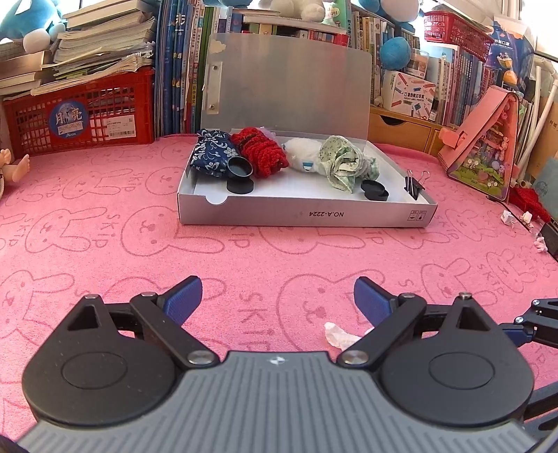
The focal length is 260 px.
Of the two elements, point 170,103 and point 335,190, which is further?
point 170,103

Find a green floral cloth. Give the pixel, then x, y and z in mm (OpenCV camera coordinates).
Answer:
[344, 165], at (85, -70, 331)

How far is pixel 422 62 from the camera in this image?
0.446 metres

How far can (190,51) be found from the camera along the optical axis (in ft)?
1.221

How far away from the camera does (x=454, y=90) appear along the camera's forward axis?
1.638 ft

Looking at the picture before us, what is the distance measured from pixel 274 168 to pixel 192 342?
0.298m

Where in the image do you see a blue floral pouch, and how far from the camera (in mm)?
[211,156], 308 mm

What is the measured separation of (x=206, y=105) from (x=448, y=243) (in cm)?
42.9

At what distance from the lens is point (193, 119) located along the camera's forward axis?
1.442 feet

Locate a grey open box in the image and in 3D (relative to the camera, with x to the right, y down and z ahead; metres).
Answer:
(307, 216), at (0.028, -0.003, 0.255)

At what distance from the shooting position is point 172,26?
0.328 meters

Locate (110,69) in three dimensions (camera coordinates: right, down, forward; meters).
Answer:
(-0.241, -0.215, 0.269)

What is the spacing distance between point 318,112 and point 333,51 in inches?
5.09

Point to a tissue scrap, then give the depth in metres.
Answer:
(340, 334), 0.150 metres

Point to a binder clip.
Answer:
(414,184)

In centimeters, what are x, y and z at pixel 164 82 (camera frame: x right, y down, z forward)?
(-20.3, -24.2, 38.5)

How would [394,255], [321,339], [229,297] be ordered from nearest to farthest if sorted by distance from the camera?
[321,339]
[229,297]
[394,255]

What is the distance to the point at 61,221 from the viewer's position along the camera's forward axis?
21.9 centimetres

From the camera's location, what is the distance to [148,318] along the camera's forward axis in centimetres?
7.6

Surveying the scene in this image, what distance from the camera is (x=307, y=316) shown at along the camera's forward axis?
0.181m

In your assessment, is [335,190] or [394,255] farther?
[335,190]

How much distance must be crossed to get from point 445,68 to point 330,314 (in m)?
0.623

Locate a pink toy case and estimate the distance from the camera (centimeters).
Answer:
[484, 146], 41.7 centimeters
